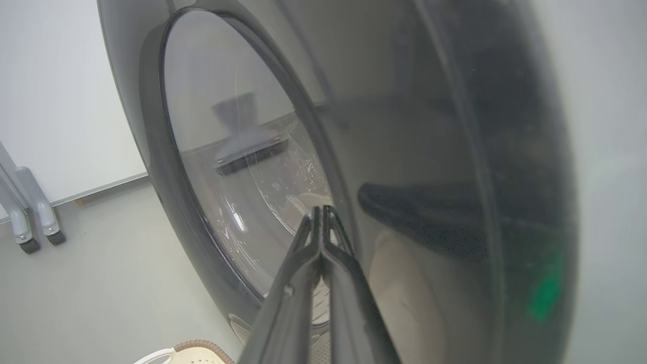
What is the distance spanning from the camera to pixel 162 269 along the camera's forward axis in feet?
2.396

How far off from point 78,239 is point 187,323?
0.526m

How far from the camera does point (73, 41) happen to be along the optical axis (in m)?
0.703

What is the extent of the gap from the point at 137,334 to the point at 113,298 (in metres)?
0.148

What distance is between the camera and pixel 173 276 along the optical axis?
71.6 cm

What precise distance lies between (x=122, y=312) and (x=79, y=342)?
9.5 centimetres

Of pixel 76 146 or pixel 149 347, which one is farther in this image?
pixel 76 146

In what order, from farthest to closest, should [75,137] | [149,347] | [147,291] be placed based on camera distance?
[75,137] > [147,291] > [149,347]

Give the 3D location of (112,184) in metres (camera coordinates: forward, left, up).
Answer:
(1.017, 0.872, -0.019)

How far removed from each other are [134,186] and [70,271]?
45.6 centimetres

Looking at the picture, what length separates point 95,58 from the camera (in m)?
0.768

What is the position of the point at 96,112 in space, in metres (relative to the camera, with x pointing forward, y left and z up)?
(0.847, 0.789, 0.236)

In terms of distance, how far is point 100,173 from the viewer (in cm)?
95.9

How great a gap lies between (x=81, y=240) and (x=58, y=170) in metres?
0.268

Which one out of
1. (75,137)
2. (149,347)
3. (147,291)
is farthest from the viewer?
(75,137)

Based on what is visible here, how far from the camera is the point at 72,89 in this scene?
0.765m

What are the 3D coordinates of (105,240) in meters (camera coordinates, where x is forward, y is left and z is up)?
(0.799, 0.714, -0.198)

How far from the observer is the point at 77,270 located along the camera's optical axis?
2.277 feet

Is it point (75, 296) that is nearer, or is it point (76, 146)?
point (75, 296)

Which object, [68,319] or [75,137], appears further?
[75,137]

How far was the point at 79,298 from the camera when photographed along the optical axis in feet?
2.048

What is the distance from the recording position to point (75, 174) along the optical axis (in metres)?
0.884

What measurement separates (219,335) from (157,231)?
0.465 metres
